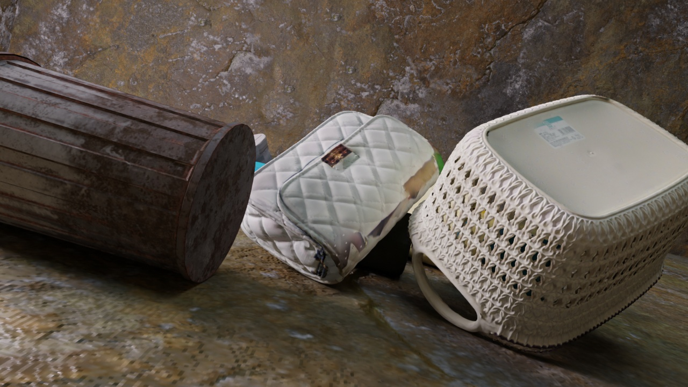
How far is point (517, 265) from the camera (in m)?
0.529
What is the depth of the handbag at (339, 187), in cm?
49.5
